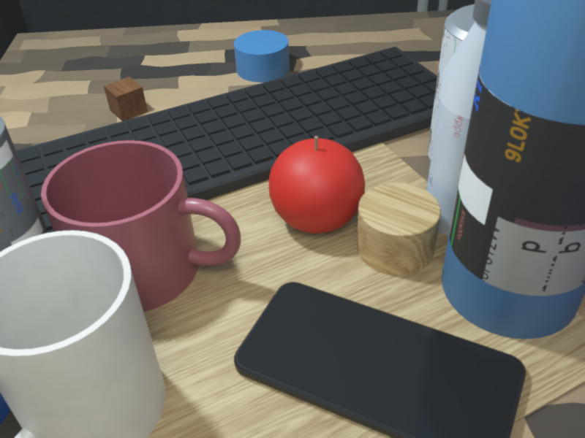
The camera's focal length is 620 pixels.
Order the mug at (129, 193) and the phone at (380, 368) by distance to the camera: which is closest?
Answer: The phone is nearer.
depth check: the point at (39, 184) beyond the cube at (126, 98)? Yes or no?
Answer: no
I want to know how far the cylinder at (398, 228) is from the camera.
Answer: 406 mm or so.
From where this photo was taken, how far away is the point at (173, 33)?
Answer: Somewhere near 729 mm.
between the point at (262, 169) and the point at (344, 342) which is further from camera
Answer: That's the point at (262, 169).
Quick one: depth of the point at (110, 394)?
Answer: Roughly 302 mm.
Is the point at (375, 102) at less than 300 mm from the camera? Yes or no?
Answer: no
how far is the cylinder at (398, 228) from the cube at (126, 98) in real life
Answer: roughly 305 mm
